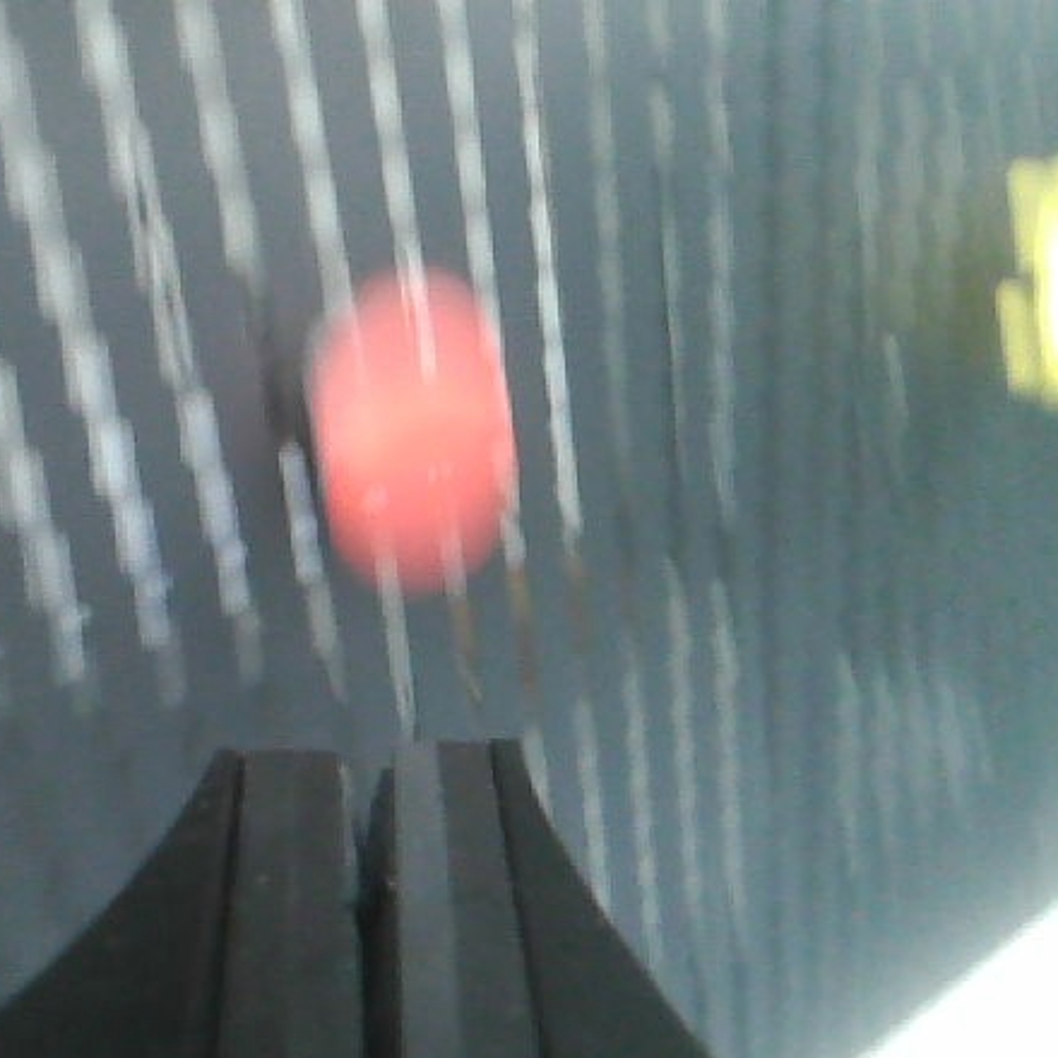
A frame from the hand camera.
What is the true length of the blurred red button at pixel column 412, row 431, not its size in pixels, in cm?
approximately 6.6 centimetres
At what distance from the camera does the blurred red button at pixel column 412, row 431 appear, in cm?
approximately 20.3 centimetres
